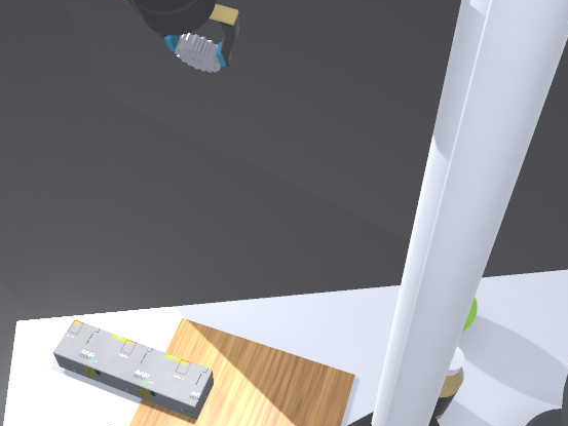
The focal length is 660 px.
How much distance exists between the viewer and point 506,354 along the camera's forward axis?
31.23 inches

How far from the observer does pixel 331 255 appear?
198.0 centimetres

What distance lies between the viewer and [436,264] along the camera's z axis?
0.39 metres

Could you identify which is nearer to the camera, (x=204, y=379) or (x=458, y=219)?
(x=458, y=219)

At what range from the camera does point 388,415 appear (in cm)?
54.3

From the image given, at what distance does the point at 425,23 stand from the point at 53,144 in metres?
1.56

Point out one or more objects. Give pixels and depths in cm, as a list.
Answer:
- gear (198, 52): 70.7 cm
- box (135, 369): 71.9 cm

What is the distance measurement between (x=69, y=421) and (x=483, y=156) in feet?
1.90

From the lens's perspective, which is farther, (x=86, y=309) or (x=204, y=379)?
(x=86, y=309)

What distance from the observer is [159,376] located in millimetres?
715

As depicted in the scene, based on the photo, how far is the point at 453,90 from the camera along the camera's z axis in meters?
0.31

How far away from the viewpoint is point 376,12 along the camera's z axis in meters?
2.76

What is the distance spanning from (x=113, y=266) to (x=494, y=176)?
67.33 inches

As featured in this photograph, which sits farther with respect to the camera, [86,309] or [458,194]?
[86,309]

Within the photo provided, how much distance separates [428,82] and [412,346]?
216.4 centimetres

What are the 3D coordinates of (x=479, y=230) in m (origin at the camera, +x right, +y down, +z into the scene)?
(0.108, 0.010, 0.365)

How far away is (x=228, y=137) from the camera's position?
2270mm

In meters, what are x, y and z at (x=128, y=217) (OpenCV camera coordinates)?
(-0.482, 0.013, 2.037)
